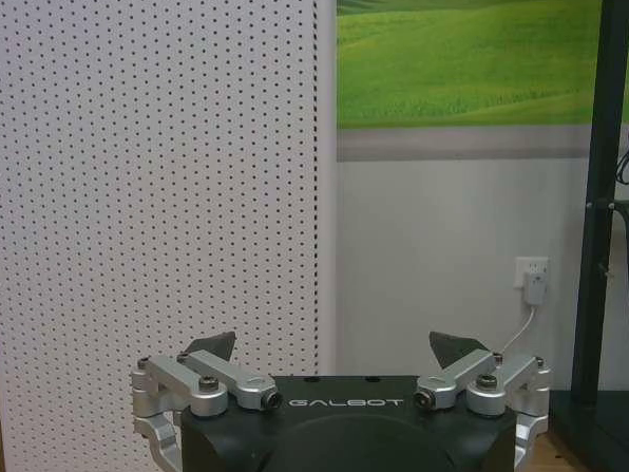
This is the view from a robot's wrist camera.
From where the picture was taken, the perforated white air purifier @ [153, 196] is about 60.2 cm away.
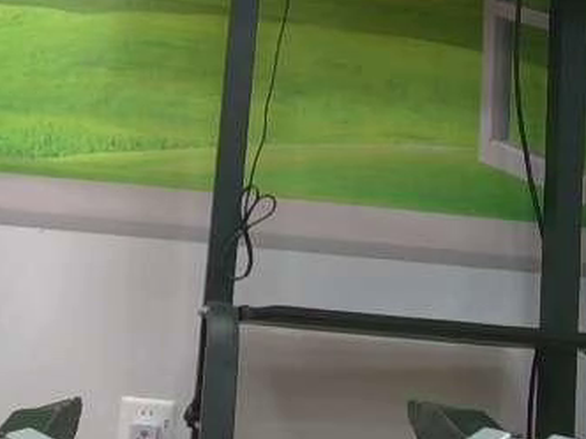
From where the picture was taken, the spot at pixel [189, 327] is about 108.0 cm away.
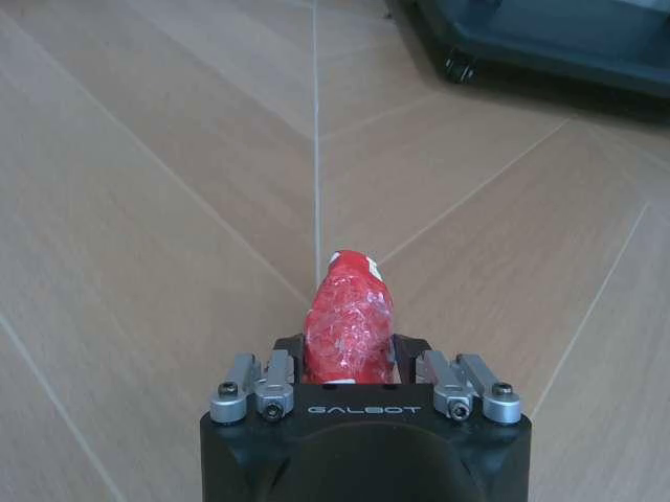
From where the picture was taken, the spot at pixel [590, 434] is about 25.2 cm away.
